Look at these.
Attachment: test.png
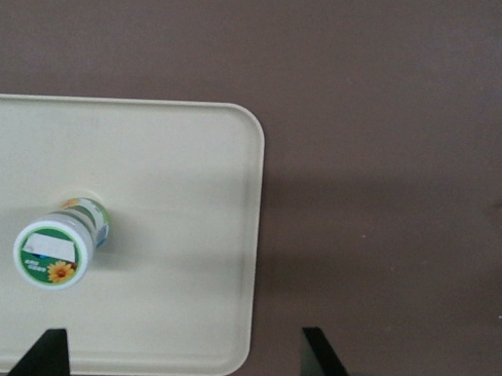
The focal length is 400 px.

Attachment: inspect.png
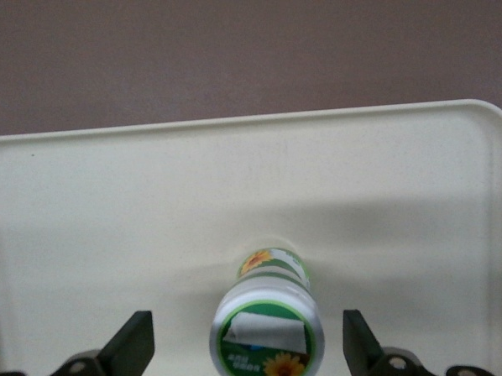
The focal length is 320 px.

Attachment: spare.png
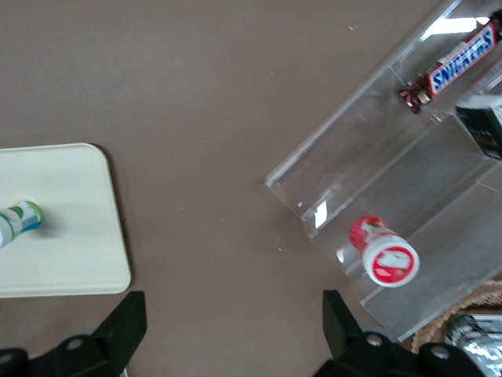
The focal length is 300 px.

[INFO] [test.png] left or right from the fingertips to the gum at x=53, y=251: left
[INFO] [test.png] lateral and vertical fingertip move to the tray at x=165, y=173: left 32 millimetres, then up 45 millimetres
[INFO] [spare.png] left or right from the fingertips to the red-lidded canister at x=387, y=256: right
